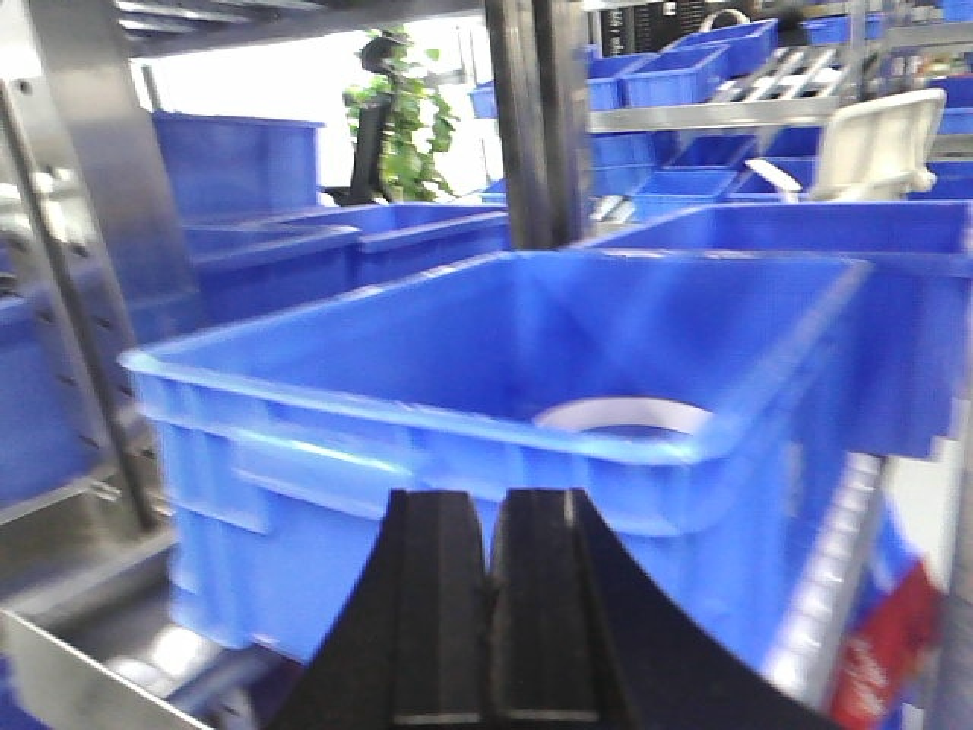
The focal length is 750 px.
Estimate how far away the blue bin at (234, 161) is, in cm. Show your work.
Physical span: about 15.0 cm
Endpoints: (231, 213), (237, 117)
Apparent span = sqrt((237 - 231)^2 + (213 - 117)^2) = 96 px
Depth = focal length * physical span / apparent span = 750 * 15.0 / 96 = 117.2 cm
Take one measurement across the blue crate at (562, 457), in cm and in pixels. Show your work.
Physical span: about 43.8 cm
Endpoints: (162, 452), (840, 461)
Apparent span = sqrt((840 - 162)^2 + (461 - 452)^2) = 678 px
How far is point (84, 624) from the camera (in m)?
0.451
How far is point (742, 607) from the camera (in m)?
0.324
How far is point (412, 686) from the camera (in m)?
0.077
